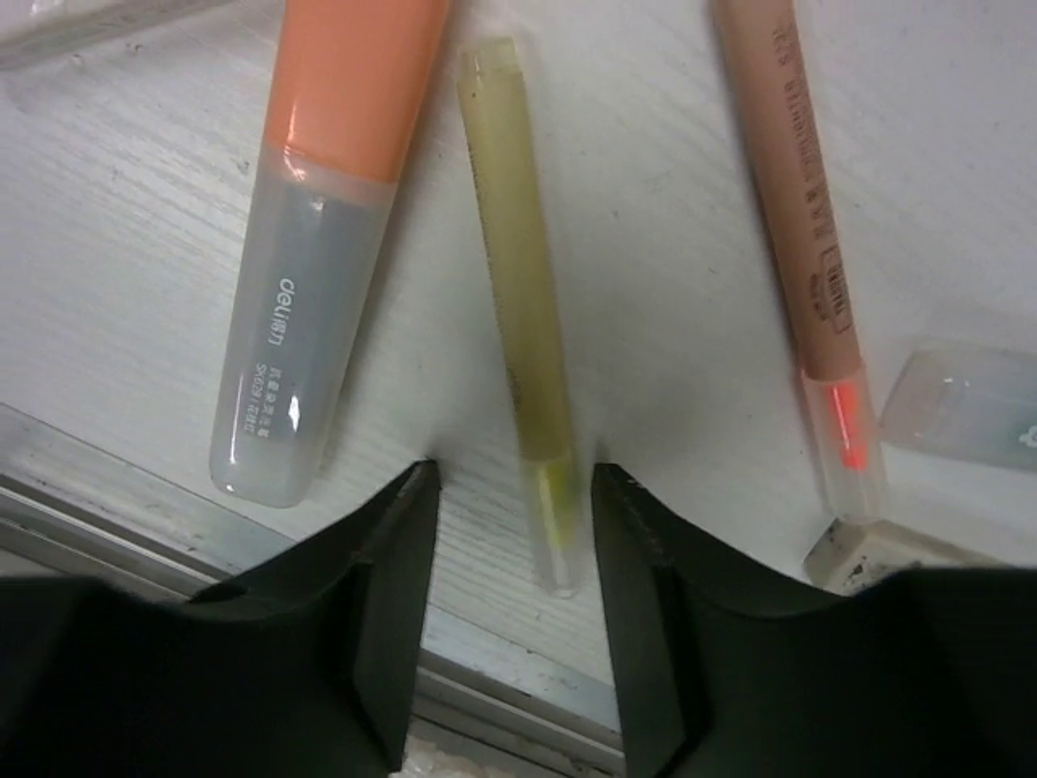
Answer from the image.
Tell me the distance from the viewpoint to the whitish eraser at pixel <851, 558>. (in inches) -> 5.7 in.
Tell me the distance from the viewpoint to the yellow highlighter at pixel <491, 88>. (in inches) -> 4.3 in.
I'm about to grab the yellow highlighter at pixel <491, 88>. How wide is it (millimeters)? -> 12 mm.
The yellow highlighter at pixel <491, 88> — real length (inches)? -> 4.9 in.
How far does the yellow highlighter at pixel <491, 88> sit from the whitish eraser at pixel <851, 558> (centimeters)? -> 12.8 cm.
